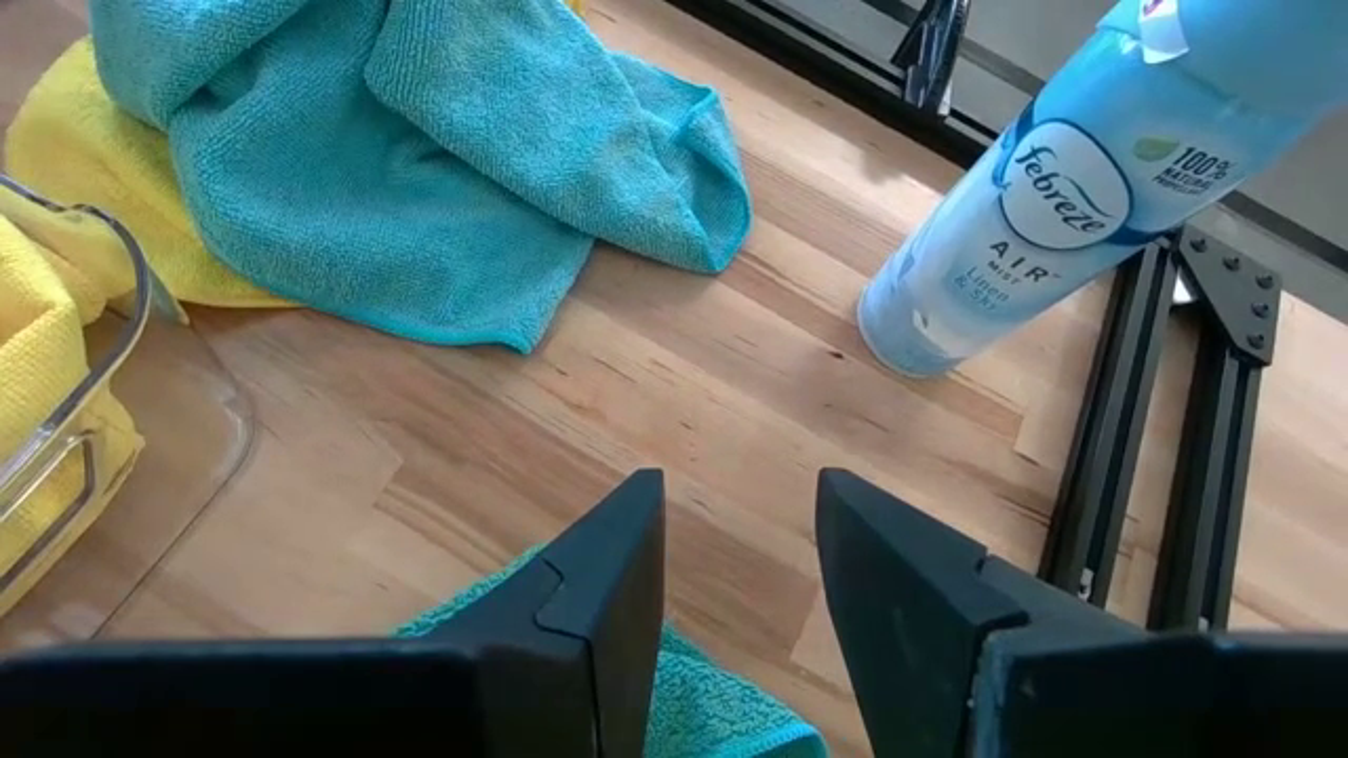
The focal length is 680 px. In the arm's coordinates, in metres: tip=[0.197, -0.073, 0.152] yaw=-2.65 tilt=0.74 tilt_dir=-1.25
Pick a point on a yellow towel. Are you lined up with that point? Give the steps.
Yellow towel: at (64, 255)
Spot straight below the gripper: (646, 580)
Error right in the image ≈ -0.203 m
Error up in the image ≈ 0.097 m
Image right, in the arm's axes = (cos(yaw), sin(yaw)) = (cos(-2.65), sin(-2.65)) = (-0.882, -0.472)
Image up, in the arm's axes = (-sin(yaw), cos(yaw)) = (0.472, -0.882)
Move = error right × image right + error up × image up = -0.203 × (-0.882, -0.472) + 0.097 × (0.472, -0.882) = (0.225, 0.010) m
Goal = tip + move = (0.197, -0.073) + (0.225, 0.010) = (0.422, -0.063) m
Length of the move = √(0.225² + 0.010²) = 0.225 m
Lined up (within 0.02 m)? 0.225 ≥ 0.02, so no
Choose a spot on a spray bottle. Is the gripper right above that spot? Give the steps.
Spray bottle: at (1201, 81)
Spot straight below the gripper: (646, 580)
Error right in the image ≈ 0.115 m
Error up in the image ≈ 0.105 m
Image right, in the arm's axes = (cos(yaw), sin(yaw)) = (cos(-2.65), sin(-2.65)) = (-0.882, -0.472)
Image up, in the arm's axes = (-sin(yaw), cos(yaw)) = (0.472, -0.882)
Move = error right × image right + error up × image up = 0.115 × (-0.882, -0.472) + 0.105 × (0.472, -0.882) = (-0.052, -0.147) m
Goal = tip + move = (0.197, -0.073) + (-0.052, -0.147) = (0.145, -0.220) m
Length of the move = √((-0.052)² + (-0.147)²) = 0.156 m
Lined up (within 0.02 m)? 0.156 ≥ 0.02, so no
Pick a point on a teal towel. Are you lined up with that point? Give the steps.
Teal towel: at (418, 140)
Spot straight below the gripper: (646, 580)
Error right in the image ≈ -0.102 m
Error up in the image ≈ 0.169 m
Image right, in the arm's axes = (cos(yaw), sin(yaw)) = (cos(-2.65), sin(-2.65)) = (-0.882, -0.472)
Image up, in the arm's axes = (-sin(yaw), cos(yaw)) = (0.472, -0.882)
Move = error right × image right + error up × image up = -0.102 × (-0.882, -0.472) + 0.169 × (0.472, -0.882) = (0.170, -0.101) m
Goal = tip + move = (0.197, -0.073) + (0.170, -0.101) = (0.367, -0.174) m
Length of the move = √(0.170² + (-0.101)²) = 0.198 m
Lined up (within 0.02 m)? 0.198 ≥ 0.02, so no
